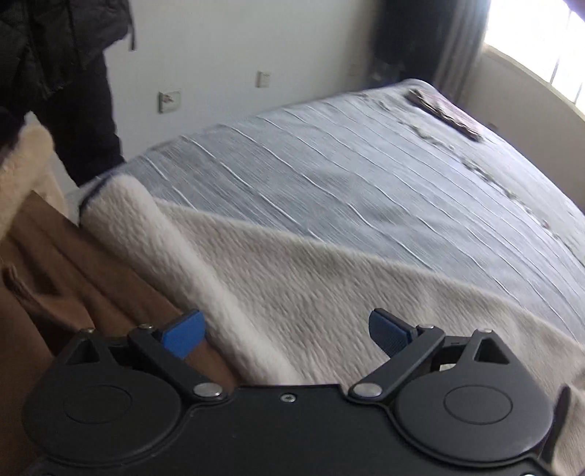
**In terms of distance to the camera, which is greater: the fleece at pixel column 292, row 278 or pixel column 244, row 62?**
Pixel column 244, row 62

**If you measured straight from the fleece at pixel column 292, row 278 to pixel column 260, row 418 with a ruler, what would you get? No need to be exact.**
19 centimetres

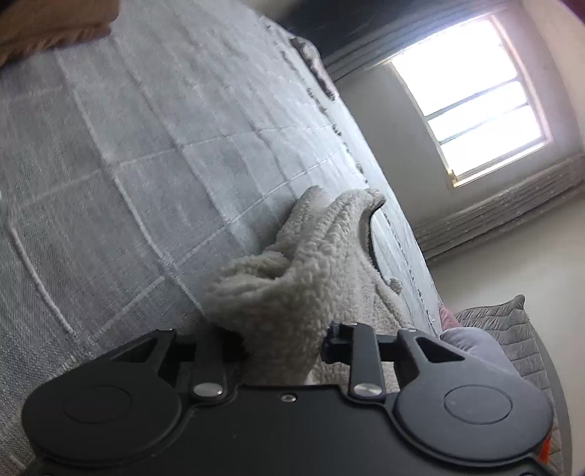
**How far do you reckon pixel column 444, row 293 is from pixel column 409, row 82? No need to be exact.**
190 centimetres

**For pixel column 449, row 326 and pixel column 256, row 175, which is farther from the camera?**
Pixel column 449, row 326

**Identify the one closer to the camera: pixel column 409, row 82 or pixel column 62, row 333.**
Pixel column 62, row 333

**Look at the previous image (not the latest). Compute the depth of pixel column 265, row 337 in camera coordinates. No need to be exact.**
20 centimetres

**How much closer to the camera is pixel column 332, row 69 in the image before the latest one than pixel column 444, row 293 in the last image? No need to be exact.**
71 centimetres

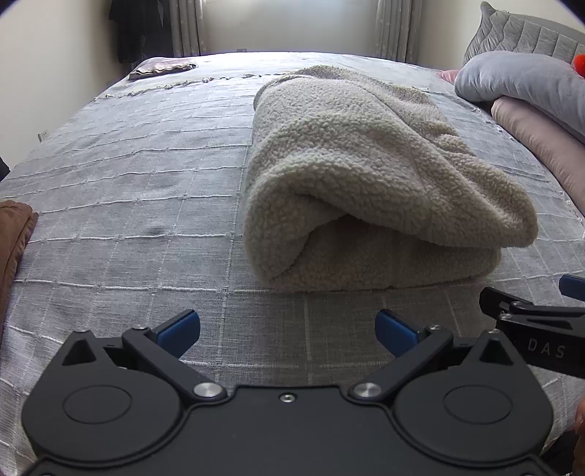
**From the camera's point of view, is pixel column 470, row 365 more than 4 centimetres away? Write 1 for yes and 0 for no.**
1

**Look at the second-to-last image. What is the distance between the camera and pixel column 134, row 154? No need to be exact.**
15 centimetres

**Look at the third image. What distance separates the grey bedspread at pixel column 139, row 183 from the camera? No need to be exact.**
34 centimetres

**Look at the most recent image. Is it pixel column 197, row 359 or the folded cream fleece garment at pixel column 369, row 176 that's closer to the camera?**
The folded cream fleece garment at pixel column 369, row 176

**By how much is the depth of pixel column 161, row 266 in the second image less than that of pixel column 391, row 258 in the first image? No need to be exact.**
14 centimetres

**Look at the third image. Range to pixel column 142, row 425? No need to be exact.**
4 centimetres

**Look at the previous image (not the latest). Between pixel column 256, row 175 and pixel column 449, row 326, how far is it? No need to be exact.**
141 centimetres

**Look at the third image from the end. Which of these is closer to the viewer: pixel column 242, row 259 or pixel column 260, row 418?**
Pixel column 260, row 418

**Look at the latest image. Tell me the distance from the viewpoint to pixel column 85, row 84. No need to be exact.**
121 centimetres

